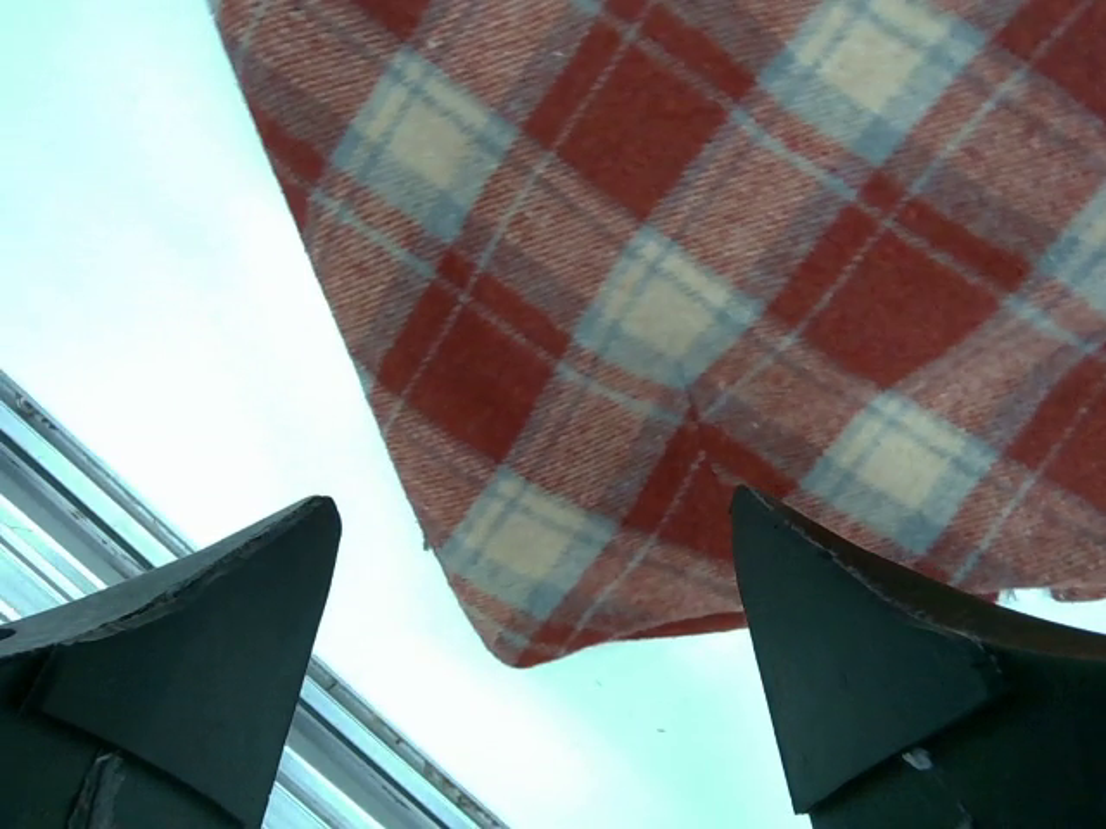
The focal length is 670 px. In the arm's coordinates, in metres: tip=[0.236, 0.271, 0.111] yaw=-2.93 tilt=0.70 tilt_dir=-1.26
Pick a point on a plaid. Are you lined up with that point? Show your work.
Plaid: pixel (650, 254)
Spot straight below the gripper: (557, 435)
Offset right in the image ≈ 0.030 m
Offset up in the image ≈ 0.057 m
Image right, in the arm's axes = (cos(yaw), sin(yaw)) = (cos(-2.93), sin(-2.93)) = (-0.978, -0.210)
Image up, in the arm's axes = (-sin(yaw), cos(yaw)) = (0.210, -0.978)
Move = offset right · image right + offset up · image up = 0.030 · (-0.978, -0.210) + 0.057 · (0.210, -0.978) = (-0.017, -0.062) m
Goal = tip + move = (0.236, 0.271) + (-0.017, -0.062) = (0.219, 0.209) m
Length of the move = √((-0.017)² + (-0.062)²) = 0.064 m
Lined up (within 0.02 m)? 0.064 ≥ 0.02, so no
